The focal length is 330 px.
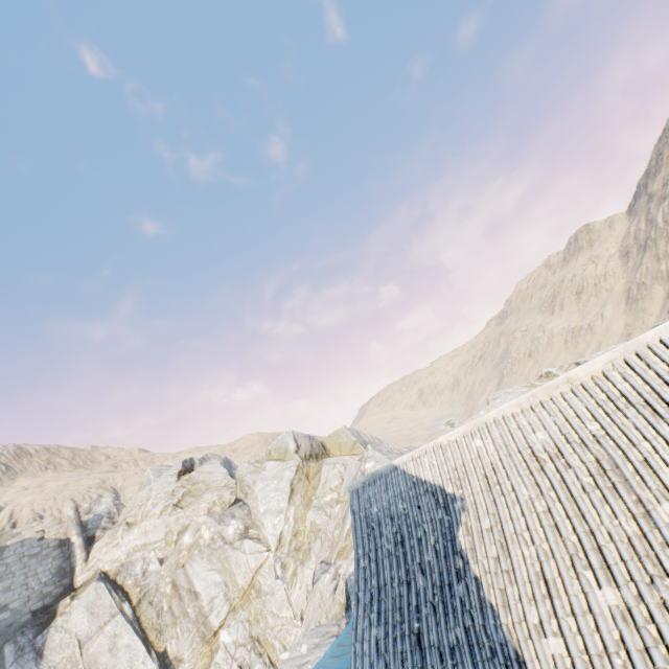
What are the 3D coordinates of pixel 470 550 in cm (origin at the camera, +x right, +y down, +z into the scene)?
(239, 378, 586)

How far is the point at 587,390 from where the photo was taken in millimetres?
5879

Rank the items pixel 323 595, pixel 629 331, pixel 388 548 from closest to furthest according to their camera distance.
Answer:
pixel 388 548 < pixel 323 595 < pixel 629 331

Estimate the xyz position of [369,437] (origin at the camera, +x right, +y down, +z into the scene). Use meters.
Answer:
(4.44, 13.05, 42.41)

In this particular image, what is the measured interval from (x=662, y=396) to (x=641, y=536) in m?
2.04

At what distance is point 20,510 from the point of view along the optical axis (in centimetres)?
5231

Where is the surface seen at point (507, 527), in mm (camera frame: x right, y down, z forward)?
(2917, 3252, 5641)

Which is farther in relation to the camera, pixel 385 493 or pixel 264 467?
pixel 264 467

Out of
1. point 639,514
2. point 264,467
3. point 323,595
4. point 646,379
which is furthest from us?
point 264,467

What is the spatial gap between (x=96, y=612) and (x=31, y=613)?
4.70 metres

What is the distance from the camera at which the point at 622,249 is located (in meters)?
76.2

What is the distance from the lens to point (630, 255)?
71.2 m

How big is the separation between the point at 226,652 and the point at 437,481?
964 inches

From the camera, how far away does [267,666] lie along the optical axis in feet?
68.3

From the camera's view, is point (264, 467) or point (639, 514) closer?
point (639, 514)

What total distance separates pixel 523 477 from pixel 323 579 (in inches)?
780

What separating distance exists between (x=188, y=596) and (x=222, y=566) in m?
2.97

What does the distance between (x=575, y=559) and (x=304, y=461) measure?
91.6ft

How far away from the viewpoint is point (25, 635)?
23078 millimetres

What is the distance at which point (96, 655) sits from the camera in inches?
886

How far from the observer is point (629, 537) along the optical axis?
4496 millimetres

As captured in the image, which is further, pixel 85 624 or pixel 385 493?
pixel 85 624

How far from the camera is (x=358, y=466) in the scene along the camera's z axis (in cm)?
2580
